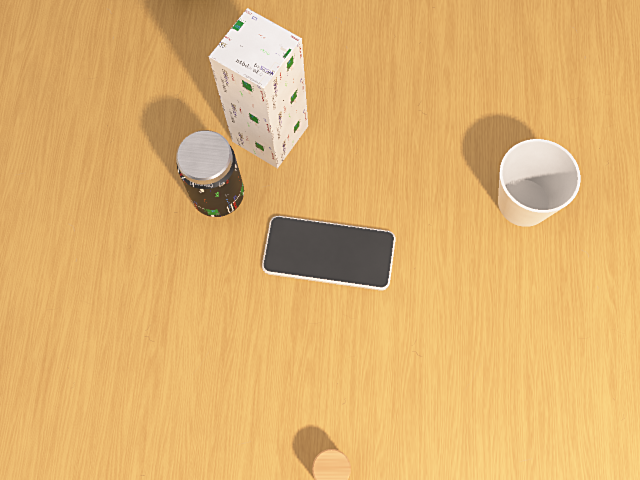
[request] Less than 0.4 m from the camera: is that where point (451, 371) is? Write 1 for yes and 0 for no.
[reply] 0
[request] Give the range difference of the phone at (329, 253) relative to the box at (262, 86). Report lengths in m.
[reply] approx. 0.141 m
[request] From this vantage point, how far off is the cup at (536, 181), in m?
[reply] approx. 0.975 m
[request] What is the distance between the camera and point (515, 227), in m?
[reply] approx. 0.964 m
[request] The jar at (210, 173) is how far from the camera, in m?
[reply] approx. 0.871 m
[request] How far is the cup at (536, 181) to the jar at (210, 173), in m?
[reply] approx. 0.395 m
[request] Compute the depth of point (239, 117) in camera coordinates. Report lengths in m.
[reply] approx. 0.920 m
